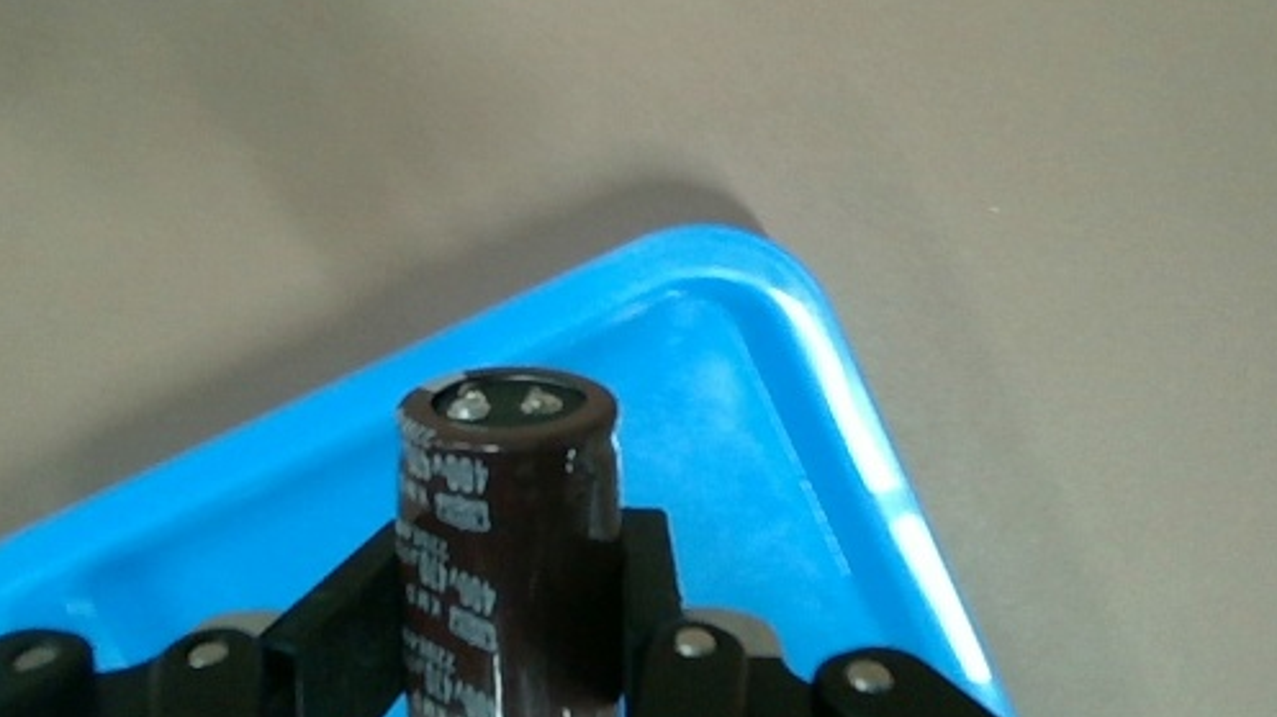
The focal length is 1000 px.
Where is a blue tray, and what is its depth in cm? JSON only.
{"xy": [751, 433], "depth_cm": 29.3}
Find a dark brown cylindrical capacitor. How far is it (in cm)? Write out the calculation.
Pixel: (510, 510)
Edges: (408, 602), (619, 598)
Apparent size = sqrt((619 - 408)^2 + (602 - 598)^2) = 211 px
Physical size ≈ 2.8 cm
Depth = focal length * physical size / apparent size = 1000 * 2.8 / 211 = 13.3 cm
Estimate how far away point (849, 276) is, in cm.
28.9
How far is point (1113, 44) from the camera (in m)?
0.280
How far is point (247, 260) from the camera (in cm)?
28.5
